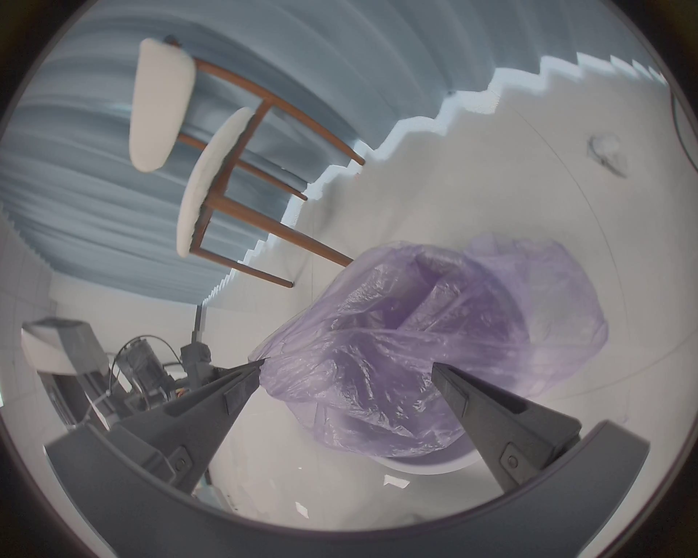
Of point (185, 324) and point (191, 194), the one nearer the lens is point (191, 194).
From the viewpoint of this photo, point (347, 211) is 63.5 cm away.
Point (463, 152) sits 38.1 cm from the camera.
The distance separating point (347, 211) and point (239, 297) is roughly 108.2 cm.
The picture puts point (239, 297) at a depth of 126.2 cm.
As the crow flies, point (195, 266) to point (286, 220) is 107.7 cm.
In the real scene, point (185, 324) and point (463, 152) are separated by 399.8 cm, point to point.
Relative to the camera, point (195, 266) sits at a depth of 131.9 cm.
